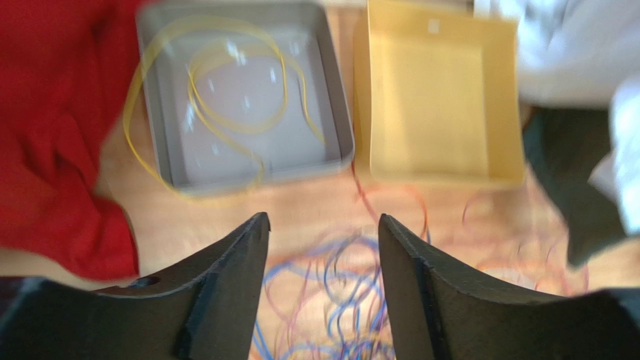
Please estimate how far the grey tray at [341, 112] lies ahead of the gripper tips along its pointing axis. Roughly 19.8 cm.
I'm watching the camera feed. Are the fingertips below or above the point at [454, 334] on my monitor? Above.
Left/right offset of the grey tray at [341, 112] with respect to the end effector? 1.7 cm right.
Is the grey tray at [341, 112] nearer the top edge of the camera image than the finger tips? Yes.
